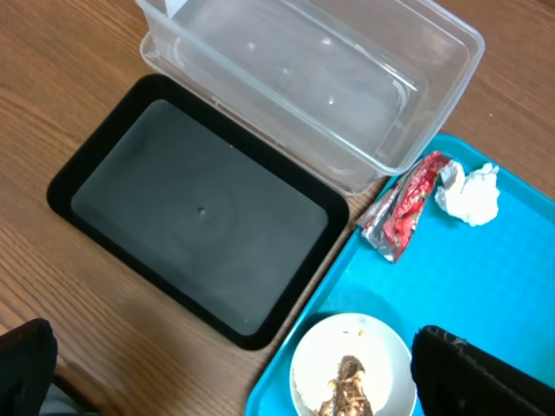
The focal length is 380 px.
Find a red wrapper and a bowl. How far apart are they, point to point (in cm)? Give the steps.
Red wrapper: pixel (390, 218), depth ≈ 40.3 cm
Bowl: pixel (348, 334), depth ≈ 38.4 cm
Difference across the image ≈ 12.8 cm
Depth difference = 40.3 - 38.4 = 1.9 cm
Total distance = √(difference across the image² + depth difference²) = √(12.8² + 1.9²) = 12.9 cm
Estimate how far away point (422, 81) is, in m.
0.45
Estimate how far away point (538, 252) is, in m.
0.43
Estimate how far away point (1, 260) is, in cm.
39.0
